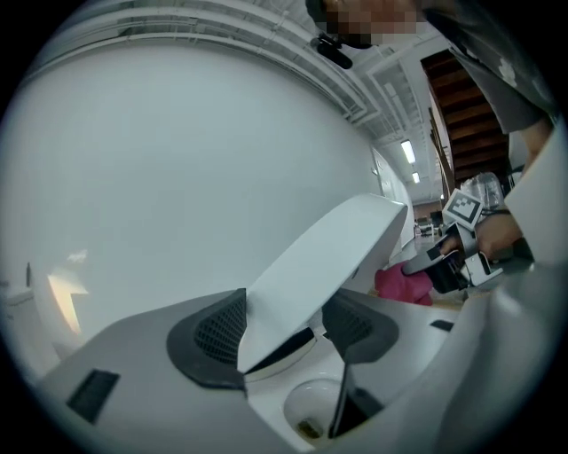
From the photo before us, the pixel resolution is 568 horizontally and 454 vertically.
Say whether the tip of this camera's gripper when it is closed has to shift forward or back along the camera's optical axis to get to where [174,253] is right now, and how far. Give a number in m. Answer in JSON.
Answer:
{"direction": "forward", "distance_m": 0.331}

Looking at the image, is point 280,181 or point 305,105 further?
point 305,105

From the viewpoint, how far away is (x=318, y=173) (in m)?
0.973

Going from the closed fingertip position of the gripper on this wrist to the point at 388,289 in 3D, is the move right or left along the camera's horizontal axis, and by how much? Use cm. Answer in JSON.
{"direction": "right", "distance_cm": 18.7}

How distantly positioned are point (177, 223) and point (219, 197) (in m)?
0.214

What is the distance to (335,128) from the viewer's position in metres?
1.302

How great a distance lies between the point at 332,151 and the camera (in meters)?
1.154

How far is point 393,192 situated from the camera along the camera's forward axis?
2458mm

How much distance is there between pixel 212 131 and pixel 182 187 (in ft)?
1.122

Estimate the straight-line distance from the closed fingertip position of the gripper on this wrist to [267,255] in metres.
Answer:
0.575

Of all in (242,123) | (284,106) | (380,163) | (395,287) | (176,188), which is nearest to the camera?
(395,287)

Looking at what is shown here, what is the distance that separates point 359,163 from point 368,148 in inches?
31.67

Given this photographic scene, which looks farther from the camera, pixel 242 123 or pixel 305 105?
pixel 305 105

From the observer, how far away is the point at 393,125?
1683 mm

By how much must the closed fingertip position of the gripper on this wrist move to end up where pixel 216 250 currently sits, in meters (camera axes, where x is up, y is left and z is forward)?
(-0.051, 0.303, 0.427)

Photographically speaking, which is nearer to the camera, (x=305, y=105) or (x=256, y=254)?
(x=256, y=254)

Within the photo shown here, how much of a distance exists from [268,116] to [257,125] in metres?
0.151

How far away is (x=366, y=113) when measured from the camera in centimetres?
145.7

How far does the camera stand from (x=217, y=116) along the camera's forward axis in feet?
1.884

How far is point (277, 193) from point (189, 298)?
0.670 metres

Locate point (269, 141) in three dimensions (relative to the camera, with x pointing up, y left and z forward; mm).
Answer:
(534, 94, 752)

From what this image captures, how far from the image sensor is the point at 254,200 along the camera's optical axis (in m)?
0.661

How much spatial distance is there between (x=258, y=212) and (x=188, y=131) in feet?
1.801

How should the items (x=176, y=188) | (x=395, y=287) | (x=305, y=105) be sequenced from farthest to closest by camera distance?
(x=305, y=105)
(x=176, y=188)
(x=395, y=287)

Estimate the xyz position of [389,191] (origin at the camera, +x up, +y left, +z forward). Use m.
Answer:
(0.681, -2.066, 2.203)

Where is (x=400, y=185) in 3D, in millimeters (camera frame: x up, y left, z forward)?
(1259, -3591, 3272)

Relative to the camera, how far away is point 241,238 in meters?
0.606
